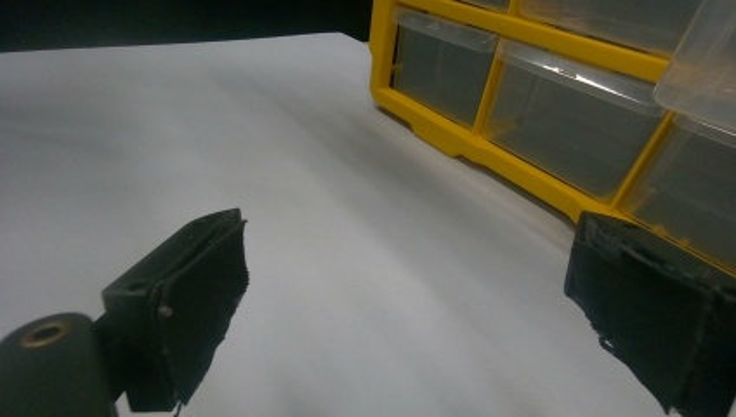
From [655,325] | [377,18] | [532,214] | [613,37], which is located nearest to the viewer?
[655,325]

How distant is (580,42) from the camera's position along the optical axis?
0.771 ft

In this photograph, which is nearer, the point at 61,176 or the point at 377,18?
the point at 61,176

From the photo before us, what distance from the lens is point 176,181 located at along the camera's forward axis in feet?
0.906

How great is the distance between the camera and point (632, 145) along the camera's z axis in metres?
0.234

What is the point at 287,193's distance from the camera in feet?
0.906

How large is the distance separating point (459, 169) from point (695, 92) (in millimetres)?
194

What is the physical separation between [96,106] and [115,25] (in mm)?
204

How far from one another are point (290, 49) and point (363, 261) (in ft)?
1.440

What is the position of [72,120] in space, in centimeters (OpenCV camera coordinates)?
(-26.2, -7.7, 33.2)

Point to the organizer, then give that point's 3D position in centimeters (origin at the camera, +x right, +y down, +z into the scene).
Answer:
(452, 131), at (7.5, -6.8, 33.3)

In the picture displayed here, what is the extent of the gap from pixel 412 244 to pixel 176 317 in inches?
7.53

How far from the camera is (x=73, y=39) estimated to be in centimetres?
47.0

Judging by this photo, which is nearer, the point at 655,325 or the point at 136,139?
the point at 655,325

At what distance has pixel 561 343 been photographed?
19.6cm

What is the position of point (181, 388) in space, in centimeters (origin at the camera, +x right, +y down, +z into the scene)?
(-3.3, 3.2, 6.7)

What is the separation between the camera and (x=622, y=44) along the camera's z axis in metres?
0.223

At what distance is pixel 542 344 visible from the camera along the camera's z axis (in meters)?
0.194
